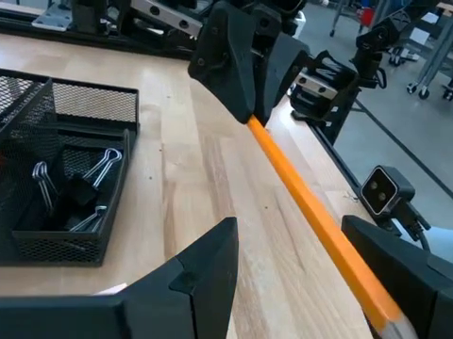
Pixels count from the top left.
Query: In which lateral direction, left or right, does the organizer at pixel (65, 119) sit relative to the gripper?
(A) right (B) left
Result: B
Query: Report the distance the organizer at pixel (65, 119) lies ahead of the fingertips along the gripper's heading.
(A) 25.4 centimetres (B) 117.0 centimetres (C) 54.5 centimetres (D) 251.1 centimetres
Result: A
